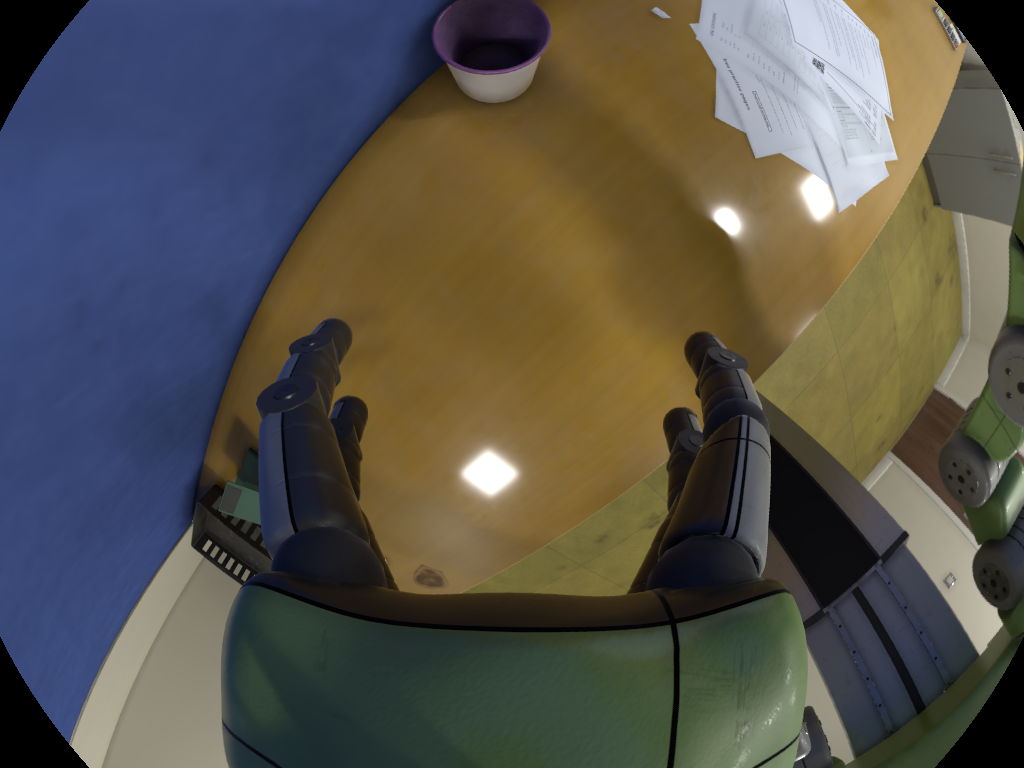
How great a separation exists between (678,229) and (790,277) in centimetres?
19.3

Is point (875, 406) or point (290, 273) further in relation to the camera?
point (875, 406)

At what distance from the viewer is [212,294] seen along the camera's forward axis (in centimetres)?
23.6

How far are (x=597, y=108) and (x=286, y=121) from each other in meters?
0.291

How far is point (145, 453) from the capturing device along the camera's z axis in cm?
23.7

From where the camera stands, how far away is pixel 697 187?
0.302 meters

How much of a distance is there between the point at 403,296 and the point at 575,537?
157.2 centimetres

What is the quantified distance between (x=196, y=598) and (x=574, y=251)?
6.252ft

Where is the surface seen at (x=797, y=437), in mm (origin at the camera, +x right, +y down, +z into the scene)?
(652, 122, 591)

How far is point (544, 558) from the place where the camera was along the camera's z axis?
1.661m

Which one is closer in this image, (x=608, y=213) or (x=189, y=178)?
(x=189, y=178)

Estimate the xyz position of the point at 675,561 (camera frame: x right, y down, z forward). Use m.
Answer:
(0.024, 0.026, 0.043)

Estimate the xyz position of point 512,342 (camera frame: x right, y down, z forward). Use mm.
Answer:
(1, -46, 379)

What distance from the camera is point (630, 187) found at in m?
0.307

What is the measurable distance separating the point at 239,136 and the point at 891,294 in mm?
2513

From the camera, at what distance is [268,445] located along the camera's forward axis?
57 millimetres

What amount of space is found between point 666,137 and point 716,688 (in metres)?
0.421

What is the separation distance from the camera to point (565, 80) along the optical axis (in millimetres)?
256

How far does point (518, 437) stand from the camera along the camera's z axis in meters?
0.432

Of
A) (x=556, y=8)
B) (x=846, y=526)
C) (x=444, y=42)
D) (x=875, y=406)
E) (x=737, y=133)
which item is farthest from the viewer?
(x=875, y=406)

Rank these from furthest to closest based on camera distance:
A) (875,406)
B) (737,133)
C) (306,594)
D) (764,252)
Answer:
(875,406), (764,252), (737,133), (306,594)

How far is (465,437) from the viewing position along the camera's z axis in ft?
1.415

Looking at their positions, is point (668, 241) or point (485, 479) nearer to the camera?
point (668, 241)
